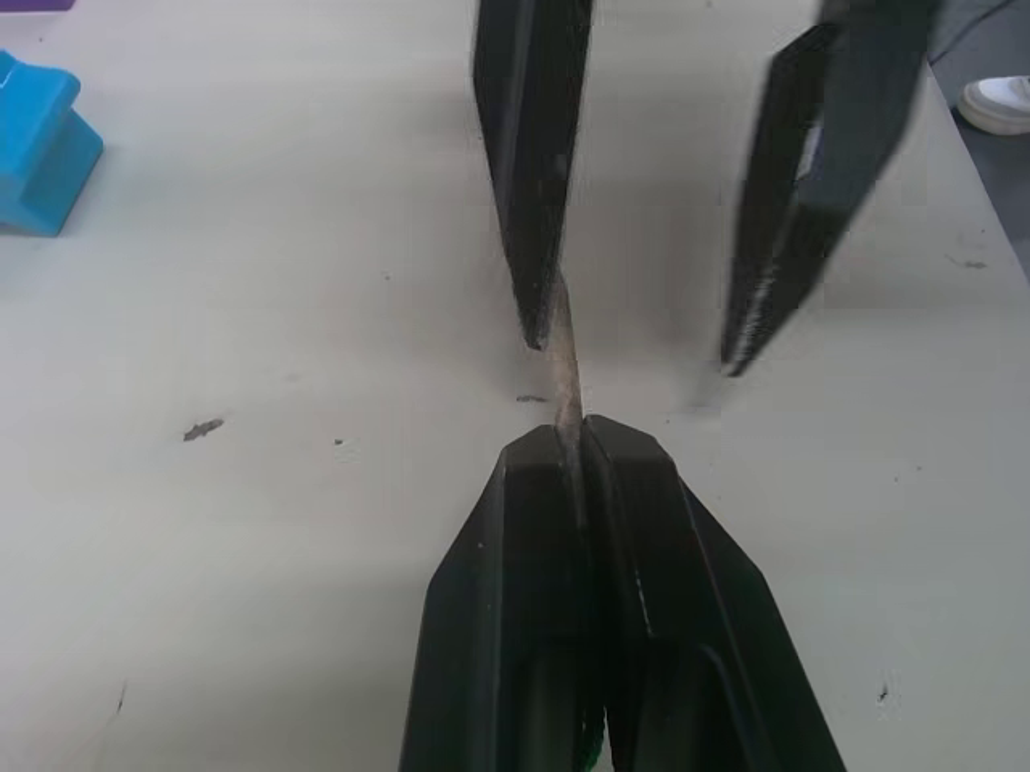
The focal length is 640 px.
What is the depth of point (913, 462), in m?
0.11
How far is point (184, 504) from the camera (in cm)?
11.0
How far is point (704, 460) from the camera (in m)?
0.11
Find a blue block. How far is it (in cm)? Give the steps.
Pixel: (52, 151)
Opposite edges: (51, 69), (51, 235)
Apparent span = 235 - 69 = 166 px
True span ≈ 3.5 cm
Distance from the camera = focal length * true span / apparent span = 640 * 3.5 / 166 = 13.5 cm
